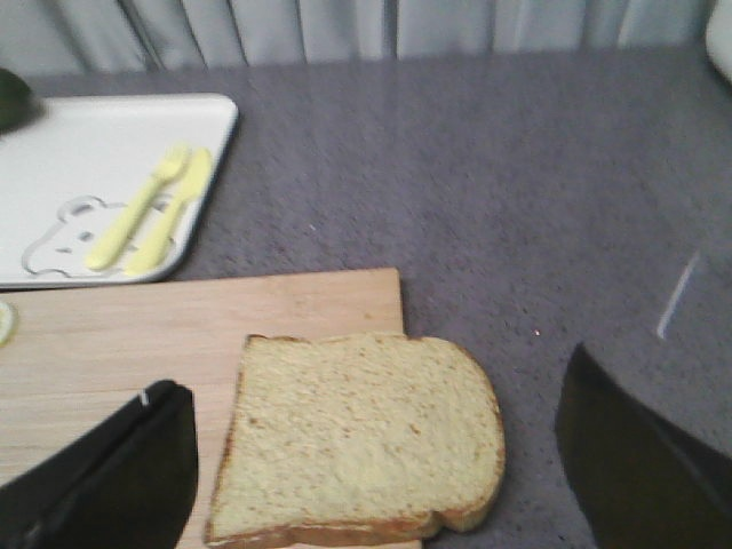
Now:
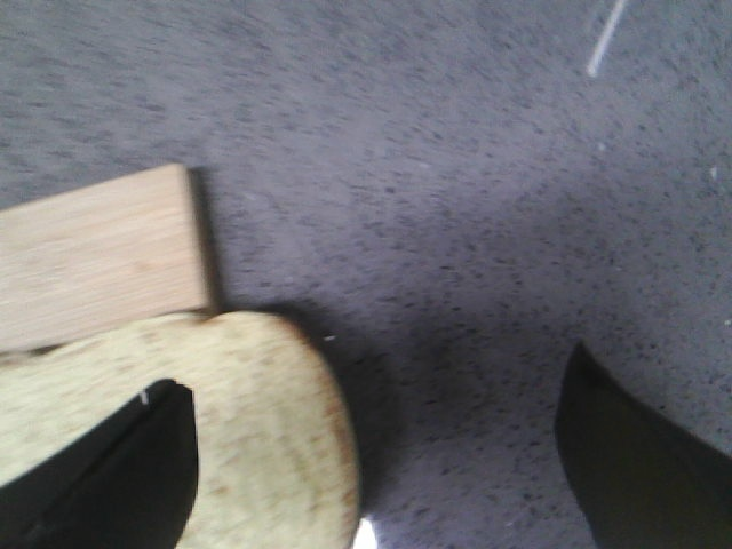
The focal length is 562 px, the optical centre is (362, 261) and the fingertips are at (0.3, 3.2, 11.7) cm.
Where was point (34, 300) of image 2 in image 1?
[299, 320]
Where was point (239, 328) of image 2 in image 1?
[434, 346]
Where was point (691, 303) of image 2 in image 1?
out of view
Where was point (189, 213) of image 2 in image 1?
[398, 294]
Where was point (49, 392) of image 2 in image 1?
[314, 359]
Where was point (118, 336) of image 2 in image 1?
[360, 337]
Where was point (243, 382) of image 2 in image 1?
[435, 375]
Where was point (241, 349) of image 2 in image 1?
[436, 357]
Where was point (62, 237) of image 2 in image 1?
[319, 293]
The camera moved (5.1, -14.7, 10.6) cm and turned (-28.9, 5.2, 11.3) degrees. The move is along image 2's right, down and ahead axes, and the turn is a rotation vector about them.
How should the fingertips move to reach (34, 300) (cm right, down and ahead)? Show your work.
Same point in image 1: (299, 320)
Lens distortion: small
Without the rotation = (299, 320) rotated by (28.9, -5.2, -11.3) degrees = (223, 43)
Disparity in y = 43 − 300 = -257 px
Pixels from centre = 43 − 261 = -218 px
Depth = (focal length × move down − pixels from centre × move ahead) / disparity = (562 × (-14.7) − (-218) × 10.6) / (-257) = (-8261.4 − (-2310.8)) / (-257) = -5950.6 / (-257) = 23.2 cm
Right of the camera = (x − centre x) × depth / focal length = (34 − 362) × 23.2 / 562 = -13.5 cm
Down from the camera = (y − centre y) × depth / focal length = (300 − 261) × 23.2 / 562 = 1.6 cm
From the fingertips = (right, down, depth) − fingertips = (-13.5, 1.6, 23.2) − (0.3, 3.2, 11.7) = (-13.8, -1.6, 11.5) cm
Would closing now pinch that exact spot? no
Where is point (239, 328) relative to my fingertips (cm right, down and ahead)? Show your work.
Same point in image 1: (434, 346)
Lens distortion: small
Without the rotation = (434, 346) rotated by (28.9, -5.2, -11.3) degrees = (371, 43)
Disparity in y = 43 − 328 = -285 px
Pixels from centre = 43 − 261 = -218 px
Depth = (focal length × move down − pixels from centre × move ahead) / disparity = (562 × (-14.7) − (-218) × 10.6) / (-285) = (-8261.4 − (-2310.8)) / (-285) = -5950.6 / (-285) = 20.9 cm
Right of the camera = (x − centre x) × depth / focal length = (239 − 362) × 20.9 / 562 = -4.6 cm
Down from the camera = (y − centre y) × depth / focal length = (328 − 261) × 20.9 / 562 = 2.5 cm
From the fingertips = (right, down, depth) − fingertips = (-4.6, 2.5, 20.9) − (0.3, 3.2, 11.7) = (-4.9, -0.7, 9.2) cm
Would closing now pinch that exact spot? no
